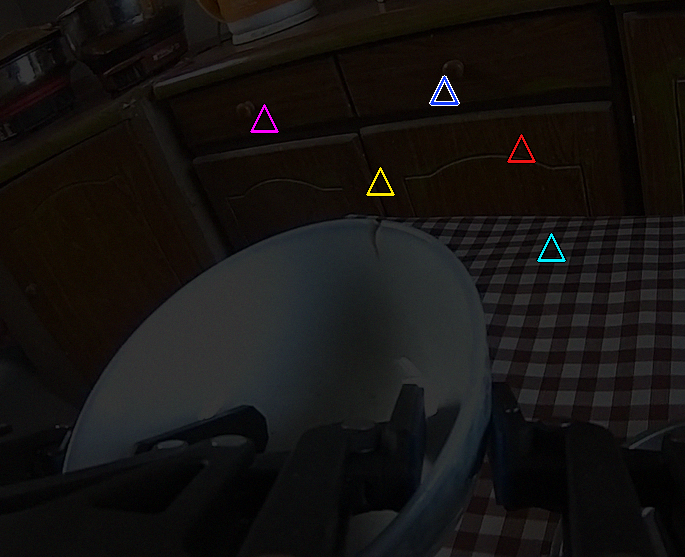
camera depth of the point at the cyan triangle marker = 614 mm
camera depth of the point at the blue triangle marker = 750 mm
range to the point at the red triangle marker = 743 mm
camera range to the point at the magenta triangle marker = 931 mm
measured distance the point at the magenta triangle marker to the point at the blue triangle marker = 318 mm
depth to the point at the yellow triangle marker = 893 mm
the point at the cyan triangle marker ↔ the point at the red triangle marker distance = 190 mm
